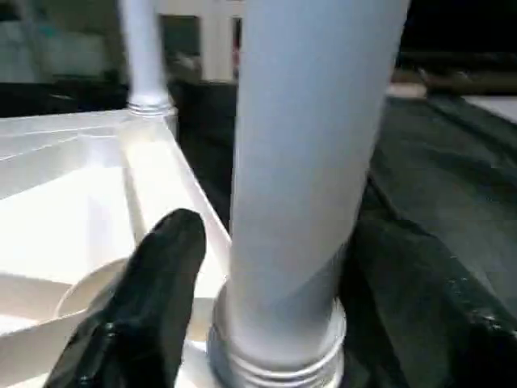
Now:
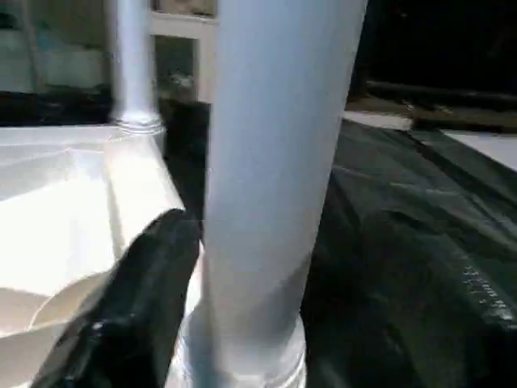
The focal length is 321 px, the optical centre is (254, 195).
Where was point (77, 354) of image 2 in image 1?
on the gripper
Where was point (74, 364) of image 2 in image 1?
on the gripper
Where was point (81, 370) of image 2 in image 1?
on the gripper
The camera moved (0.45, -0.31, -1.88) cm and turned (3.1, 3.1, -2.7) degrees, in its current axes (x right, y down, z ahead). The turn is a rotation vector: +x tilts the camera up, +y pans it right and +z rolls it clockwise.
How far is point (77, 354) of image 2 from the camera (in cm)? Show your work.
Match in image 1: it moves with the camera, so can't triangulate
Depth ~ 4.2 cm
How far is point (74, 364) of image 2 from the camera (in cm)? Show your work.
Match in image 1: it moves with the camera, so can't triangulate
Depth ~ 4.1 cm
